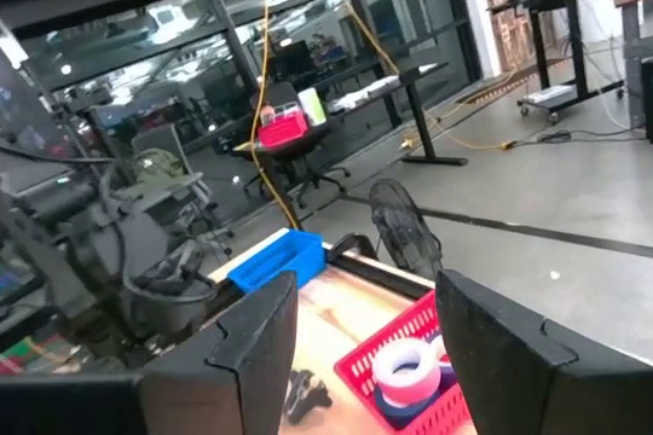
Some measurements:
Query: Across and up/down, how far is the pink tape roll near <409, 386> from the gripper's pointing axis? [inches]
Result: 2.2in to the right / 7.9in down
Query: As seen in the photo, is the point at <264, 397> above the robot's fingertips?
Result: no
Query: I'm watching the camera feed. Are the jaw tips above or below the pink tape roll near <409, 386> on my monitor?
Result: above
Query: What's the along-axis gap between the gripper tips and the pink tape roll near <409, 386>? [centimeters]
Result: 17.2cm
